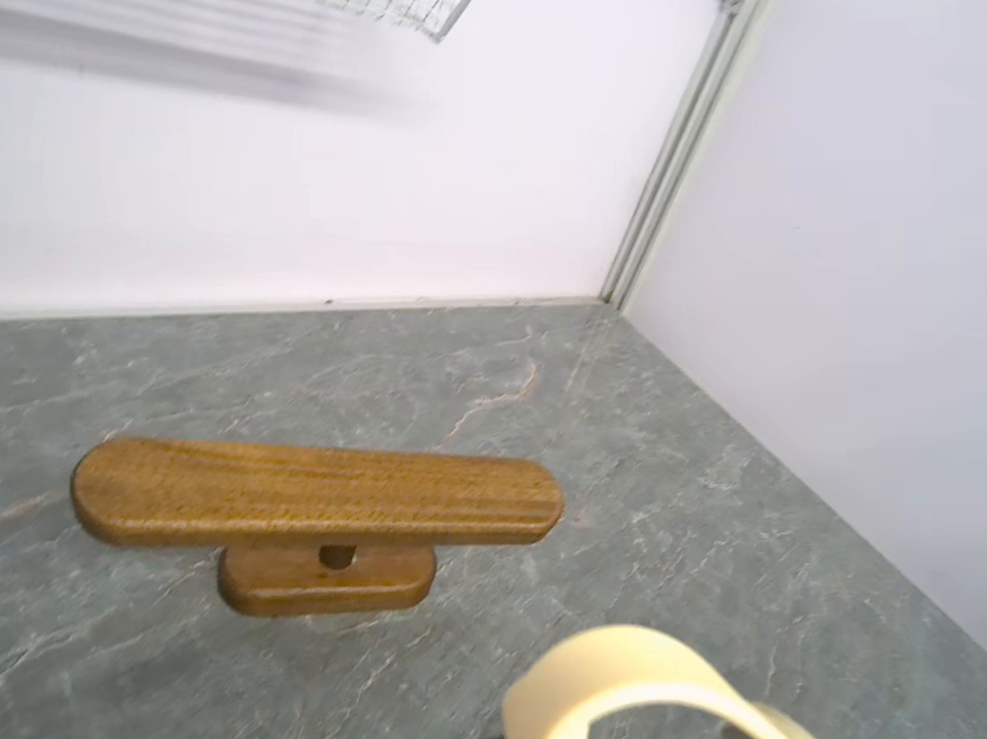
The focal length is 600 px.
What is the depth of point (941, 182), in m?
0.585
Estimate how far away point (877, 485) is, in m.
0.639
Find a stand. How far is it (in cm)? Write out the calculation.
Pixel: (317, 495)
Endpoints: (79, 519), (514, 544)
Apparent size = √((514 - 79)² + (544 - 519)²) = 436 px
Physical size ≈ 22.0 cm
Distance from the camera = focal length · physical size / apparent size = 600 · 22.0 / 436 = 30.3 cm
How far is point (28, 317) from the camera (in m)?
0.460
